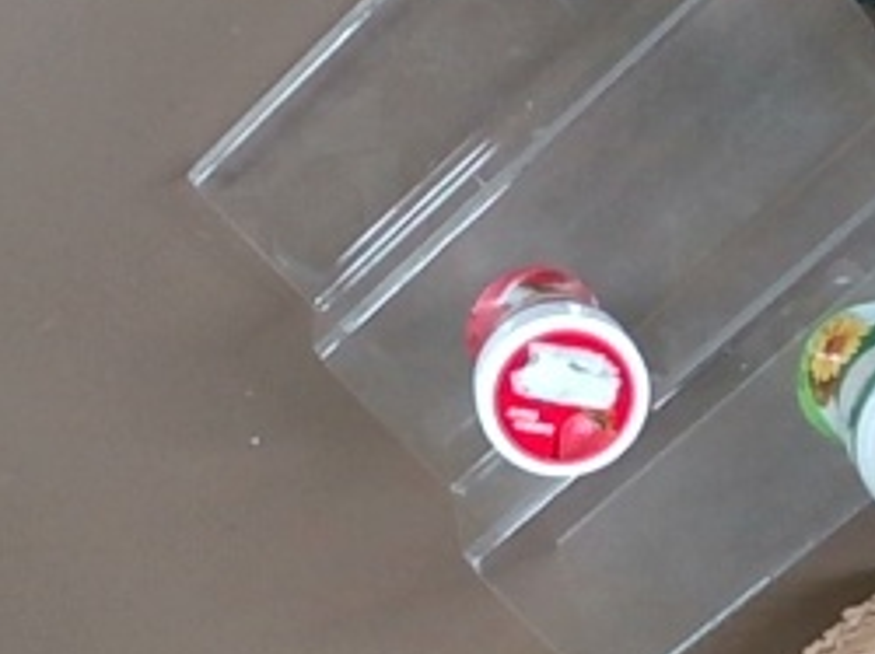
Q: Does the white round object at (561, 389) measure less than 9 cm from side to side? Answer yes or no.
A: yes
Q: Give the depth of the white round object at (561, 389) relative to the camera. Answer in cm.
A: 38.6 cm
